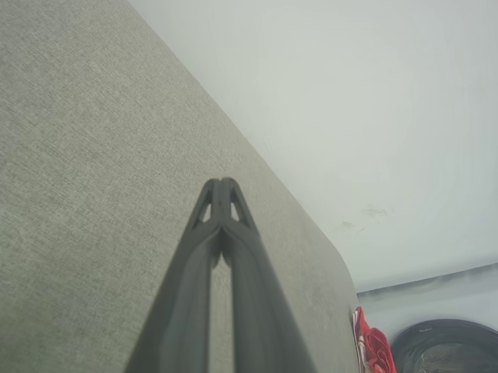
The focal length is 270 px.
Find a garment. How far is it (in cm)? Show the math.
Location: (372, 349)
Edge pixels: (357, 344), (386, 337)
Apparent size = √((386 − 357)² + (344 − 337)²) = 30 px
Actual size ≈ 5.7 cm
Depth = focal length × actual size / apparent size = 270 × 5.7 / 30 = 51.3 cm
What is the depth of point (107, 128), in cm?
22.4
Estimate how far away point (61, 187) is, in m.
0.17
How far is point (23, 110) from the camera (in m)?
0.17
